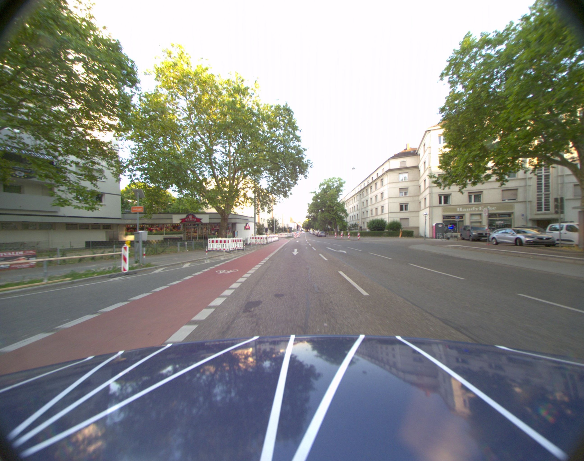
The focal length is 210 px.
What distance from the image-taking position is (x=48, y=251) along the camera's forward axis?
17820 mm

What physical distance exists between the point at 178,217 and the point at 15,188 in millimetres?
13692

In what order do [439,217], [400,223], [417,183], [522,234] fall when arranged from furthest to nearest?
[417,183]
[400,223]
[439,217]
[522,234]

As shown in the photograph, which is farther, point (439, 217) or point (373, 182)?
point (373, 182)

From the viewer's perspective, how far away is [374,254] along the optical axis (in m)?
13.6

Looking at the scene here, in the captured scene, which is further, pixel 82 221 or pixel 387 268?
pixel 82 221

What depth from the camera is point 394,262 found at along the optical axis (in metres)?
10.3

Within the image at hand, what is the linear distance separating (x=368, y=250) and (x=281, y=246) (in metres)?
11.3

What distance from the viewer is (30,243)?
1899 cm

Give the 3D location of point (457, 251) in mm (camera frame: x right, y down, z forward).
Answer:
(11604, 1355, 14480)

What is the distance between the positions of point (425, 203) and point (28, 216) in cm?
4844

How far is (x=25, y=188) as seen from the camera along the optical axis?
1951 centimetres

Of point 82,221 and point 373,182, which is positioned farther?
point 373,182

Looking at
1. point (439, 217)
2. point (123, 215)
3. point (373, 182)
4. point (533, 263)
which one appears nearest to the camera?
point (533, 263)

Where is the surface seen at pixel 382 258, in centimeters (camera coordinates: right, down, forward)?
(531, 149, 1211)

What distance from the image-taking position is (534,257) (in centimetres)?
1081

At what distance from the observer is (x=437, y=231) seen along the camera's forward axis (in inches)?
1172

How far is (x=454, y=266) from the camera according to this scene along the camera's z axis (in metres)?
9.36

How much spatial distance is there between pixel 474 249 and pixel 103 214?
36.6 m

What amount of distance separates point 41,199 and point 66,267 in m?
15.7

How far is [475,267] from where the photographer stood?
9.05m

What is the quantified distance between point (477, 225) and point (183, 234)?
37.0 m

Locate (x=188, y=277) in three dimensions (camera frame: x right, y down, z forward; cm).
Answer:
(-414, 177, 814)
